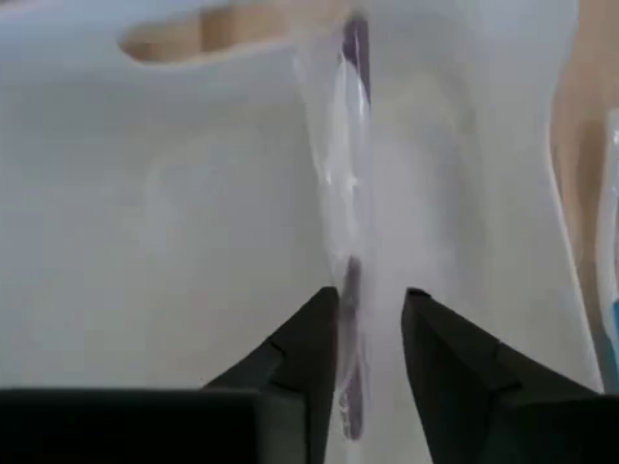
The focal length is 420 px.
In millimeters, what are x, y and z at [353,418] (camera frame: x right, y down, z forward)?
(16, 66, 146)

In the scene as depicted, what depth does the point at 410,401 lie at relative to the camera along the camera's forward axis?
14.7 centimetres

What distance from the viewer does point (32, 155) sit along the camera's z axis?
16.8 cm

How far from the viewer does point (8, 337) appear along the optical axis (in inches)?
6.50

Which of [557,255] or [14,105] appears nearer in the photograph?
[557,255]

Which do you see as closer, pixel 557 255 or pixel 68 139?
pixel 557 255

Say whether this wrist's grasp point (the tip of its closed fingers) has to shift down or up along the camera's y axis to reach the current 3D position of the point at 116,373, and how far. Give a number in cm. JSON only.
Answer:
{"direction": "down", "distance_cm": 3.4}

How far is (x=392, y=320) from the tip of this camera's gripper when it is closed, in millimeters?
43

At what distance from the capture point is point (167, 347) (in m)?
0.160

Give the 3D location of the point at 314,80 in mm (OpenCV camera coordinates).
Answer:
(2, -55, 153)

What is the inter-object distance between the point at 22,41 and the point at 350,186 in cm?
13.2

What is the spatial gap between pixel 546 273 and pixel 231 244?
114mm

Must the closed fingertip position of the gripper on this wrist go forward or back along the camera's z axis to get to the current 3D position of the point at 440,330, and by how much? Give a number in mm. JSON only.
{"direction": "back", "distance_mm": 32}

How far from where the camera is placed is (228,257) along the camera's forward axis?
0.157 m

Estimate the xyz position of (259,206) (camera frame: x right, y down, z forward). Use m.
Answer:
(-0.018, -0.009, 0.156)

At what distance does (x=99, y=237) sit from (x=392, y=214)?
4.40 inches

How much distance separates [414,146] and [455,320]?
8.3cm

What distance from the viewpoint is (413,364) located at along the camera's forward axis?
0.300 feet

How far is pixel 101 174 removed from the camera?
0.543ft

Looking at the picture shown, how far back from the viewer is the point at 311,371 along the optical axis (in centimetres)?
6.4

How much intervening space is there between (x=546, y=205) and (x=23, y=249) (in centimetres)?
19.7

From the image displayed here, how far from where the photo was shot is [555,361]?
141mm

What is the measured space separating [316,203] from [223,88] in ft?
0.185

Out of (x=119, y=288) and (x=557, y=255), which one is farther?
(x=119, y=288)

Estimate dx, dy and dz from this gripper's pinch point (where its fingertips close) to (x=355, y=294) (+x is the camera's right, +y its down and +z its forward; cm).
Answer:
(0.0, 0.3, 3.7)
